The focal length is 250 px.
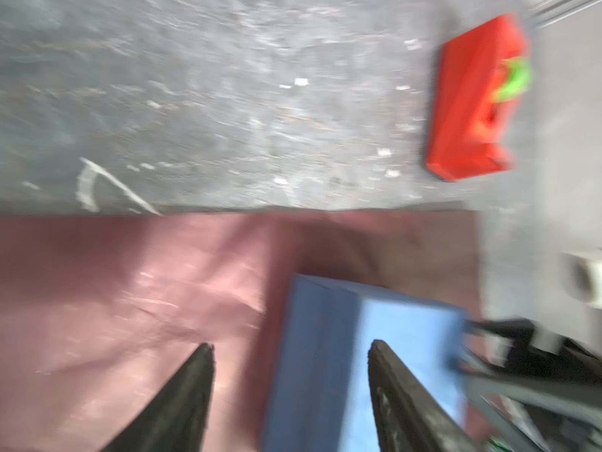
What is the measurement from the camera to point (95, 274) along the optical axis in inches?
5.21

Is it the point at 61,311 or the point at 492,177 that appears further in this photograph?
the point at 492,177

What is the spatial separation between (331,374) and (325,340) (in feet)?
0.055

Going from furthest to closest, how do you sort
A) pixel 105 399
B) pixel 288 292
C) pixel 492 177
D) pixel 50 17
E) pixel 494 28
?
pixel 492 177, pixel 494 28, pixel 288 292, pixel 105 399, pixel 50 17

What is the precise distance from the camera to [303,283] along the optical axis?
0.190m

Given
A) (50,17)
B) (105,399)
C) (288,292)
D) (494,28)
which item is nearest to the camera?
(50,17)

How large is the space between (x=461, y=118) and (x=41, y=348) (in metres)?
0.378

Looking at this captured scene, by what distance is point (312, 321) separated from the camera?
17.3 centimetres

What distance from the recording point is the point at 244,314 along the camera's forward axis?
0.598ft

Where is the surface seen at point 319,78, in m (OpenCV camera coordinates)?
(0.015, -0.117, 0.210)

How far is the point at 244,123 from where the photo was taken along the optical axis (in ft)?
0.573

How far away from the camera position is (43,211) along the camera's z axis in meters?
0.119

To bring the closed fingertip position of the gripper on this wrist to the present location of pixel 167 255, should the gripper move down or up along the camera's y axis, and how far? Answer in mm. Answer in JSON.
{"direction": "up", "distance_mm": 30}

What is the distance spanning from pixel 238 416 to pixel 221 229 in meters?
0.127

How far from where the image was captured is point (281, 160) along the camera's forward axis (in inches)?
7.59

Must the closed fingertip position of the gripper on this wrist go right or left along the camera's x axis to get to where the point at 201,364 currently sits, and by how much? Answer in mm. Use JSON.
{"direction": "left", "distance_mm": 29}

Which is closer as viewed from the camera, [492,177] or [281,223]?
[281,223]

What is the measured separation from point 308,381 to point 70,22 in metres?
0.230

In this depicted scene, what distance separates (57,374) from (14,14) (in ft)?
0.539

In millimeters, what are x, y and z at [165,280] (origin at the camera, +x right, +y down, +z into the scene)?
(-83, 31, 152)

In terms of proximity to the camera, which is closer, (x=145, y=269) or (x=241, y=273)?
(x=145, y=269)

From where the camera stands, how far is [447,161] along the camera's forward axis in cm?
28.3

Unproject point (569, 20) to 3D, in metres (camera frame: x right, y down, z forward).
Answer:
(0.573, -0.410, 0.541)

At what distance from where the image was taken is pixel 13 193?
0.113m

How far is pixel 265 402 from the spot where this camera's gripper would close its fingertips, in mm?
128

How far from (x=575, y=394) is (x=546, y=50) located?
730 mm

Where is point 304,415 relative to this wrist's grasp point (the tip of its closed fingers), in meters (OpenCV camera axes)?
(0.006, 0.063, 0.066)
